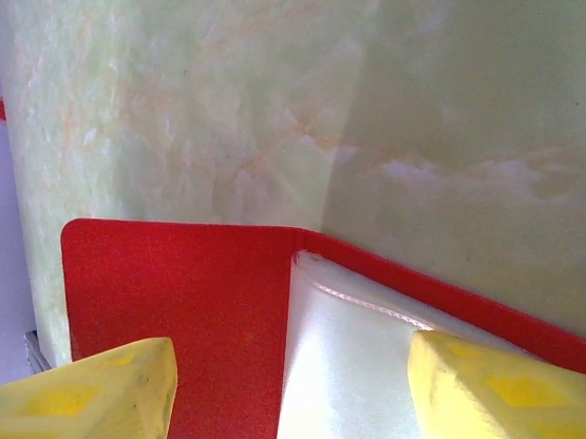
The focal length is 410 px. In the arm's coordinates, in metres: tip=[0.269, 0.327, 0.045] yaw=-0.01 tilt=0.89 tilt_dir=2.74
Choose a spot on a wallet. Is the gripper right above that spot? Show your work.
Wallet: at (176, 278)
Where the gripper would land: (359, 322)
Error right in the picture ~ -0.047 m
Error up in the picture ~ 0.008 m
Picture right, in the arm's axes = (cos(yaw), sin(yaw)) = (cos(-0.01), sin(-0.01)) = (1.000, -0.010)
Picture up, in the arm's axes = (-sin(yaw), cos(yaw)) = (0.010, 1.000)
Move = error right * picture right + error up * picture up = -0.047 * (1.000, -0.010) + 0.008 * (0.010, 1.000) = (-0.047, 0.008) m
New position = tip + move = (0.269, 0.327) + (-0.047, 0.008) = (0.222, 0.335) m
Distance to move = sqrt((-0.047)**2 + 0.008**2) = 0.048 m
Lined up (within 0.02 m)? 0.048 >= 0.02, so no
